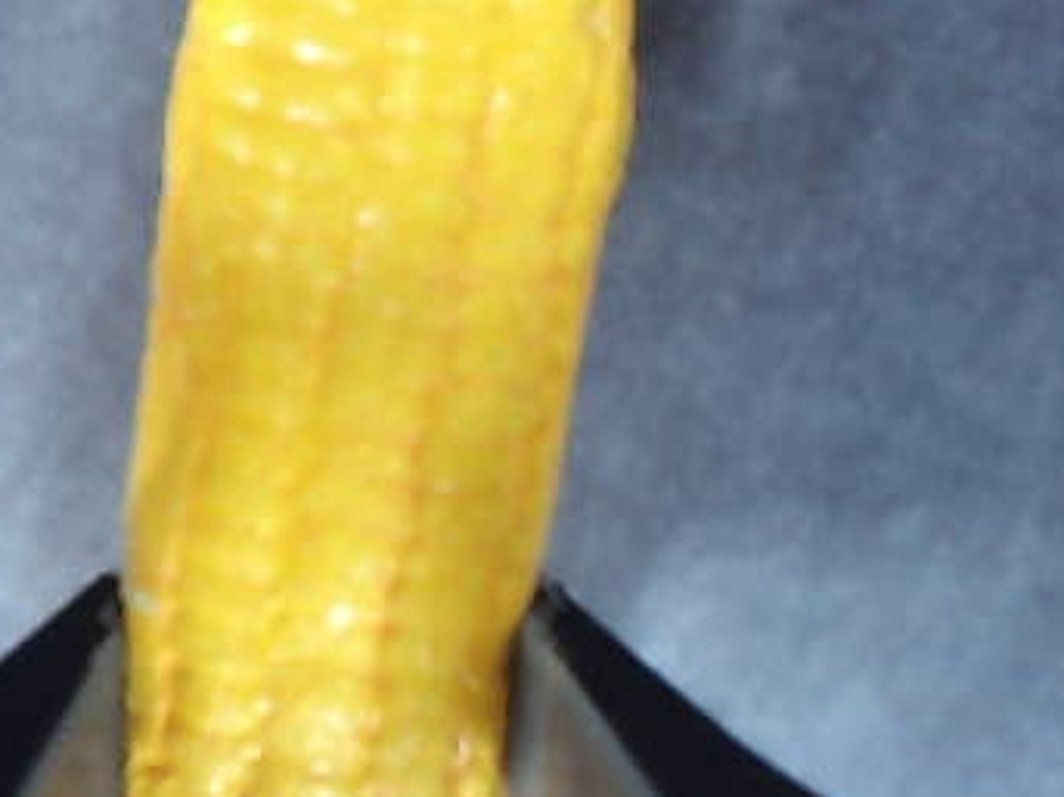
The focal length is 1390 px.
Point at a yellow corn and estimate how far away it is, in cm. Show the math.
Pixel: (404, 82)
Endpoints: (152, 300), (576, 361)
Span in the image = √((576 - 152)² + (361 - 300)²) = 428 px
Real span ≈ 3.5 cm
Distance = focal length · real span / span in the image = 1390 · 3.5 / 428 = 11.4 cm
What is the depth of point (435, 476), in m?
0.112
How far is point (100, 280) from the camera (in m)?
0.149
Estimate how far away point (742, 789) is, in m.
0.093
